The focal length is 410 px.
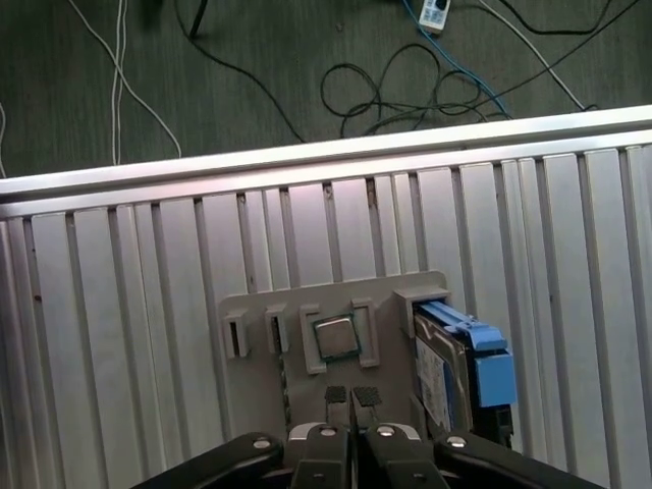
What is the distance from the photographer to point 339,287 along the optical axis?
36.7 cm

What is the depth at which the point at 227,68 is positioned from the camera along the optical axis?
1.208 metres

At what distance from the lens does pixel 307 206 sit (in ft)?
1.227

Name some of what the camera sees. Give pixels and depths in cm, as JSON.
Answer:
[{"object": "slatted metal table", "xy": [123, 326], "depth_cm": 37.3}, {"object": "disk", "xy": [460, 359], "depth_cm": 22.6}, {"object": "small square processor chip", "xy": [336, 339], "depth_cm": 35.4}]

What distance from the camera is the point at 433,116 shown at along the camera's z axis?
121.9cm

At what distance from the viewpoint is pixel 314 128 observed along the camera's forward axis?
1214 mm

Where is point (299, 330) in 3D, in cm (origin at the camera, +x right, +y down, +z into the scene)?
(-2.2, 7.3, 36.5)

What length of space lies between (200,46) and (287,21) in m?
0.274

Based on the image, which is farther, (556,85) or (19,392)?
(556,85)

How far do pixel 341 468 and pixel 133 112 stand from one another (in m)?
1.338

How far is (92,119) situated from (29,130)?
0.638 feet

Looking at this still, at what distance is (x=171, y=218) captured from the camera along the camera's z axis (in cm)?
37.3

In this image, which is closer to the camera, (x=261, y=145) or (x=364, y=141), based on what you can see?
(x=364, y=141)

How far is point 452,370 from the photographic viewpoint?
24.1 centimetres

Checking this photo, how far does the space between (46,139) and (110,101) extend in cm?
22.6

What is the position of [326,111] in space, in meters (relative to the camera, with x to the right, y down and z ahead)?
(0.009, -0.414, 1.214)

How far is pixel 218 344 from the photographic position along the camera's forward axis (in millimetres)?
374
